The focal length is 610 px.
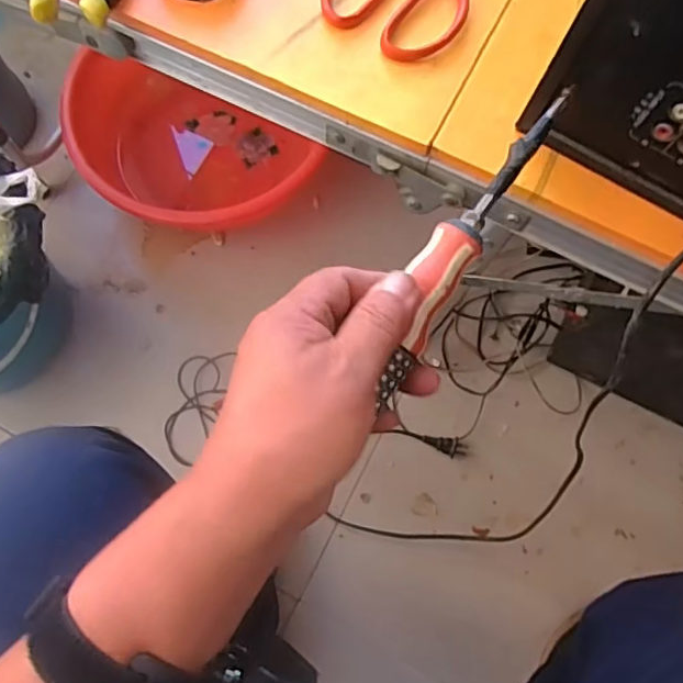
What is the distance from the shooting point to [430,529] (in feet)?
2.636

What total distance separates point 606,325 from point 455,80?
1.548 ft

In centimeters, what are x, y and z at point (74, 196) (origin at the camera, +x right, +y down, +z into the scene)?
(-39.7, -21.5, 88.8)

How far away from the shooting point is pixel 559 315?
33.66 inches

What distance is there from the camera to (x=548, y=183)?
33.7 centimetres

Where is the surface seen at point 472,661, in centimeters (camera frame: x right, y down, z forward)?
(16.0, 39.5, 76.1)

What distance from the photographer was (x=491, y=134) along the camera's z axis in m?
0.343

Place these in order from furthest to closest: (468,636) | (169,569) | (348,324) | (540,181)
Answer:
1. (468,636)
2. (540,181)
3. (348,324)
4. (169,569)

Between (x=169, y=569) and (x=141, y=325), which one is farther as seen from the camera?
(x=141, y=325)

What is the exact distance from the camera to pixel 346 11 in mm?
357

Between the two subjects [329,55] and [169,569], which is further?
[329,55]

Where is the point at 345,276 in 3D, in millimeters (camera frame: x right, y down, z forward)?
(1, -31, 294)

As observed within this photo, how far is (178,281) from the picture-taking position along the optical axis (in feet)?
2.887

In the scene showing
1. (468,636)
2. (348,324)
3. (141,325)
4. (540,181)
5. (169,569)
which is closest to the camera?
(169,569)

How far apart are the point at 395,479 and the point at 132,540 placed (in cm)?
60.7

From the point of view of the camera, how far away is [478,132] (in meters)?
0.343

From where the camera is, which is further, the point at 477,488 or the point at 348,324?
the point at 477,488

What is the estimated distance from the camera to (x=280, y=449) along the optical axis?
23.1cm

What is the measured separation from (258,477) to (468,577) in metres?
0.644

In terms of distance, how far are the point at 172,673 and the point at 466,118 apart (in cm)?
30.6

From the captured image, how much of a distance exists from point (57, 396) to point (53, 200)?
0.296 metres

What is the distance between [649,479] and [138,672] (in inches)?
30.82

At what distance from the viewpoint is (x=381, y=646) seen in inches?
30.05
